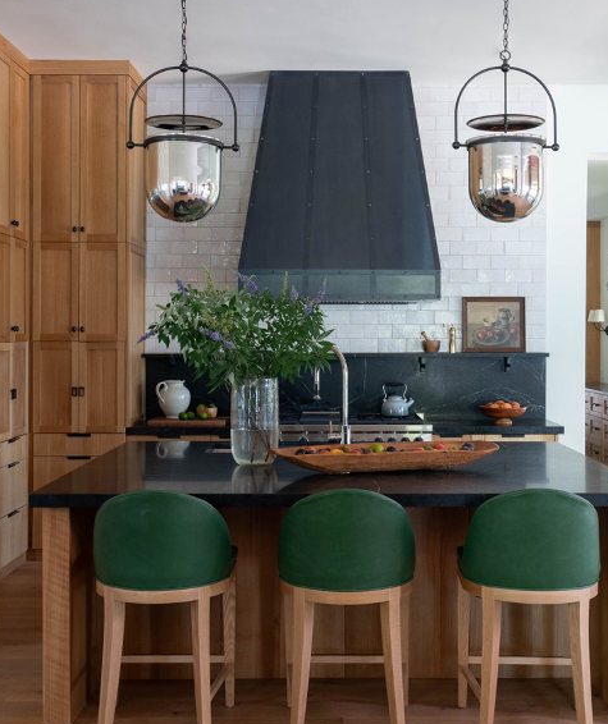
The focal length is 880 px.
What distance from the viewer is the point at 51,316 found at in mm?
5540

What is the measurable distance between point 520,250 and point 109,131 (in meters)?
2.82

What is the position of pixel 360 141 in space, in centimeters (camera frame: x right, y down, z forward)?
(36, -142, 561)

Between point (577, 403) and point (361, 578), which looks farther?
point (577, 403)

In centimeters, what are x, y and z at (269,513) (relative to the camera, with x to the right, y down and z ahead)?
(-13, 58, 344)

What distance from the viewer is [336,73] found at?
18.6 feet

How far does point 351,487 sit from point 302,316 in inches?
28.3

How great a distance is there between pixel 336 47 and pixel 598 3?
151cm

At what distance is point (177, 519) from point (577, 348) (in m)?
4.00

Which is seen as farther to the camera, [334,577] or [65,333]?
[65,333]

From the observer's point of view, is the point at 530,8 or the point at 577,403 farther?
the point at 577,403

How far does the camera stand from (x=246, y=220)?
562cm

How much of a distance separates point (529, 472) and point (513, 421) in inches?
99.9

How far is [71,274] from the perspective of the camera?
18.1 feet

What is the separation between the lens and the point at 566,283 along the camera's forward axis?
604 centimetres

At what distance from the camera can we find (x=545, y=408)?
605 centimetres

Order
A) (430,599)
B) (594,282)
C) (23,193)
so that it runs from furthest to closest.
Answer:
1. (594,282)
2. (23,193)
3. (430,599)

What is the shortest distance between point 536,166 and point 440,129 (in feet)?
8.92

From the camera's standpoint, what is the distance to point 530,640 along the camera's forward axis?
346 cm

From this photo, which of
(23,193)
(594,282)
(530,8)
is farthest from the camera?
(594,282)

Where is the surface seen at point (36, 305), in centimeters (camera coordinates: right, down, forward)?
(-167, -36, 553)

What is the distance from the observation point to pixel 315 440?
413cm

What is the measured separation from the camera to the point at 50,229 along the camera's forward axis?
217 inches
